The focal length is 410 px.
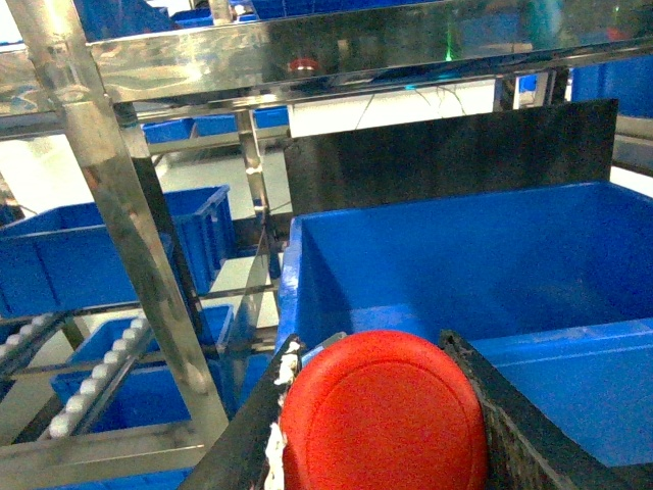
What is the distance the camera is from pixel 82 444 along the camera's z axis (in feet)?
1.518

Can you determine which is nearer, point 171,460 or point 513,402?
point 513,402

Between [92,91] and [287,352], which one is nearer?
[287,352]

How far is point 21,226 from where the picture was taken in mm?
841

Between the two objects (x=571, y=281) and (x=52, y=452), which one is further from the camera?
(x=571, y=281)

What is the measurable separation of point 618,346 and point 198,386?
1.141ft

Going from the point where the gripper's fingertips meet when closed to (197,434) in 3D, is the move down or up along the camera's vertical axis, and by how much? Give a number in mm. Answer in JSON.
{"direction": "down", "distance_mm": 159}

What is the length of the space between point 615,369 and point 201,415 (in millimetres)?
364

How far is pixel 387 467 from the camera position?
2.63 inches

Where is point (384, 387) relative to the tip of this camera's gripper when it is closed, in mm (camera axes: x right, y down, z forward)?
(0, -1, -31)

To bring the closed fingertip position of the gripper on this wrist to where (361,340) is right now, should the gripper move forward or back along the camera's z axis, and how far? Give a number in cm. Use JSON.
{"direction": "back", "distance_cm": 2.7}

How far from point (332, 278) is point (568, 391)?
1.184ft

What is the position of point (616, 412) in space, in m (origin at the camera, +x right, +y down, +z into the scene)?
(0.220, 0.121, 0.321)

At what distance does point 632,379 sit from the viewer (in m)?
0.304

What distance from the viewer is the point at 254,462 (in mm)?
60

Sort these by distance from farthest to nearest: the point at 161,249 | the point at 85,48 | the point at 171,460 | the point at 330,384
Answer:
the point at 171,460 → the point at 161,249 → the point at 85,48 → the point at 330,384

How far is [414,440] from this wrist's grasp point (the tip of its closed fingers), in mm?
34

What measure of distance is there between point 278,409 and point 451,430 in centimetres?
2.9

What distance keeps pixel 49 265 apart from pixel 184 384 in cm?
52.4

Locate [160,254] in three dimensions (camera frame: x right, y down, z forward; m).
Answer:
(-0.131, -0.002, 0.312)

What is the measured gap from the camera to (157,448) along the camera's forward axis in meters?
0.444

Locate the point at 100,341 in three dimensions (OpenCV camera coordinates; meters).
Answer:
(-0.609, 0.217, 1.071)

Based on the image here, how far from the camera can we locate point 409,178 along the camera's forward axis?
0.582 m

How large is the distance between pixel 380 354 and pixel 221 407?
15.22 inches

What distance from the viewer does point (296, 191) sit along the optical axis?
0.579m

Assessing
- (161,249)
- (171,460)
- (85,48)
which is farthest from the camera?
(171,460)

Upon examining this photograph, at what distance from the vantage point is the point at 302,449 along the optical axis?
6.5cm
